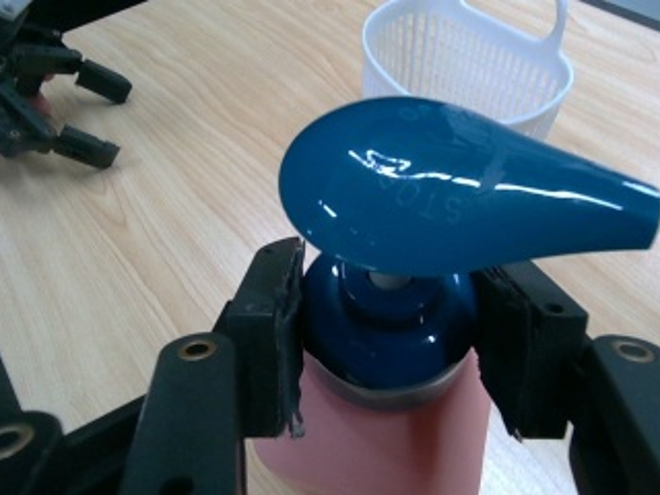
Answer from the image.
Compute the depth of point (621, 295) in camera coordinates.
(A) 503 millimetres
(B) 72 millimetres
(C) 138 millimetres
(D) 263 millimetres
(D)
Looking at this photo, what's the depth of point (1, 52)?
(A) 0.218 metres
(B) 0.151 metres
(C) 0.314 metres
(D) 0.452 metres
(C)
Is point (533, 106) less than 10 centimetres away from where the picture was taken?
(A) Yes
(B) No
(B)
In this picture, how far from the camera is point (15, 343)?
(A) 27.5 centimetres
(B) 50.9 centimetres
(A)
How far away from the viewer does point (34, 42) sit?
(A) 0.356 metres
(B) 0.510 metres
(A)
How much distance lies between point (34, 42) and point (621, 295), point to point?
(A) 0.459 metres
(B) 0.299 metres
(A)
